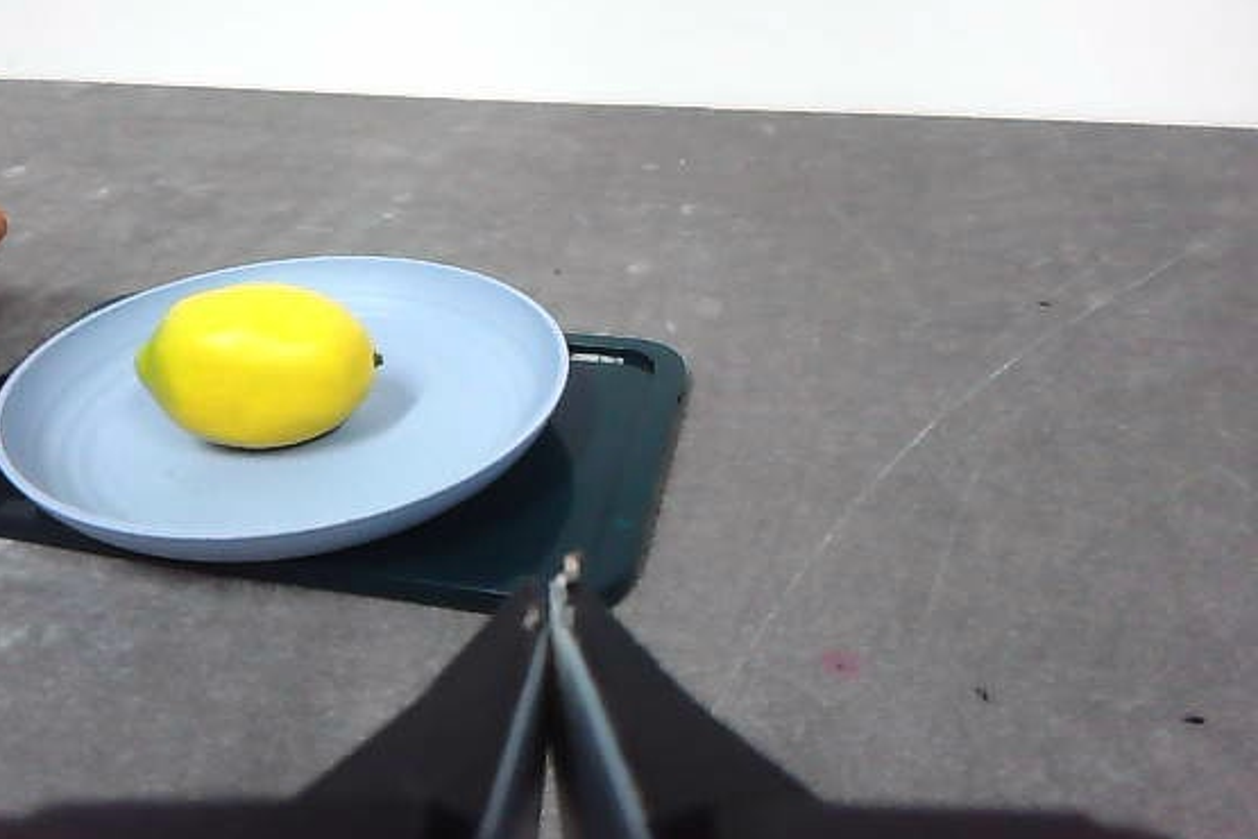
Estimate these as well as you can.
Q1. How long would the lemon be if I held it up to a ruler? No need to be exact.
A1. 8 centimeters.

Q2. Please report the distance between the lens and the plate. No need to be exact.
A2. 36 centimeters.

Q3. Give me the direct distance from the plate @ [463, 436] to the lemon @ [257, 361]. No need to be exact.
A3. 8 centimeters.

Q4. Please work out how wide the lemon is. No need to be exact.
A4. 6 centimeters.

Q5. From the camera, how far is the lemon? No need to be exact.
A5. 33 centimeters.

